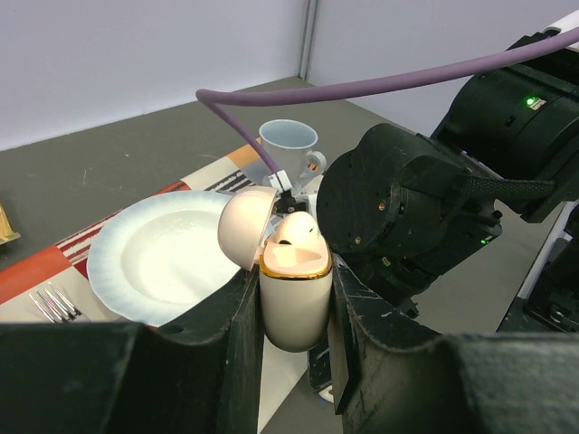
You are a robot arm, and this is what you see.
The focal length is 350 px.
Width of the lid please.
0.5 inches
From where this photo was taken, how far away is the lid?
4.0 inches
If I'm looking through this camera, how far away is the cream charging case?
4.0 inches
